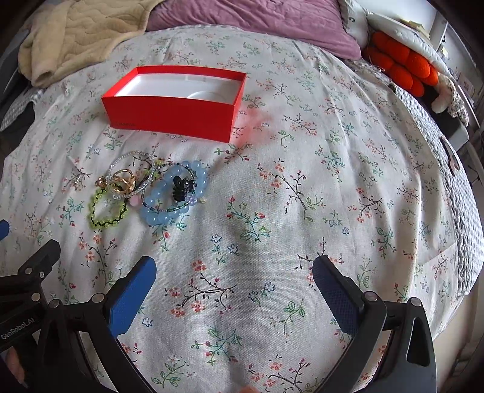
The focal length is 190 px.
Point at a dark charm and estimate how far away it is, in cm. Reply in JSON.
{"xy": [184, 186], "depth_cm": 17.6}
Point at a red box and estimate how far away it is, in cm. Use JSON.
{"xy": [136, 102], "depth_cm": 17.2}
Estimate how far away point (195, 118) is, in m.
0.189
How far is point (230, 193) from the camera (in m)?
0.188
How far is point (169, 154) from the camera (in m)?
0.198
